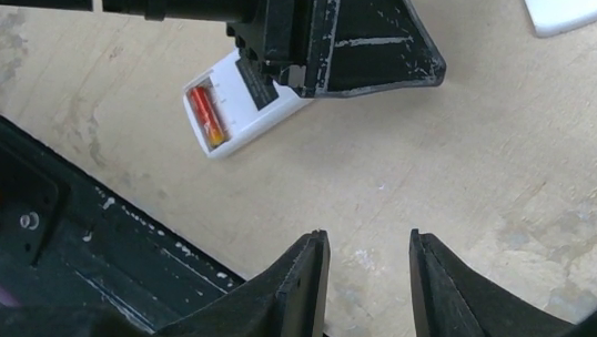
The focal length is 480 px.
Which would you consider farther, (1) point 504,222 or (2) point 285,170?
(2) point 285,170

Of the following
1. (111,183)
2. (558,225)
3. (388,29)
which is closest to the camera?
(388,29)

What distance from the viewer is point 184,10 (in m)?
0.187

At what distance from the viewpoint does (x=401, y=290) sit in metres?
0.273

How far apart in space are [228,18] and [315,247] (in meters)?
0.109

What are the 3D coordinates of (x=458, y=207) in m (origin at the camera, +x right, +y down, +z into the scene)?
(0.088, 0.022, 0.257)

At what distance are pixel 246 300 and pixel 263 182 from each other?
0.228 meters

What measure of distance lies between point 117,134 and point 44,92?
8.7 cm

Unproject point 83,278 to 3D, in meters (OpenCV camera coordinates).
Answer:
(-0.154, 0.080, 0.383)

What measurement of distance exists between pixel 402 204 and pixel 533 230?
73mm

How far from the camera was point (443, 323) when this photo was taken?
0.301ft

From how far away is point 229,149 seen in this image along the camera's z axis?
321 mm

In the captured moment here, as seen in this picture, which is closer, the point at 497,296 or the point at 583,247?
the point at 497,296

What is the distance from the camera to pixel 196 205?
0.344 meters

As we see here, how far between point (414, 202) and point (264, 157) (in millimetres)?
103

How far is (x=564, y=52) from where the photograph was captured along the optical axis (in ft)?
0.757

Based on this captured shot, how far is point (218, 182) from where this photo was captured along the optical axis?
1.101 feet

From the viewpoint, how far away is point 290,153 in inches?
12.19

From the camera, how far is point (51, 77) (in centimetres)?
41.7

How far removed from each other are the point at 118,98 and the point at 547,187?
30.7 centimetres

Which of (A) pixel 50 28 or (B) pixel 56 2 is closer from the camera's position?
(B) pixel 56 2

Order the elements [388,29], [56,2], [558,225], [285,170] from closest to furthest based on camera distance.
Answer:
[56,2], [388,29], [558,225], [285,170]

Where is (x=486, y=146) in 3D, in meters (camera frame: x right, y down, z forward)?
(0.102, -0.012, 0.250)
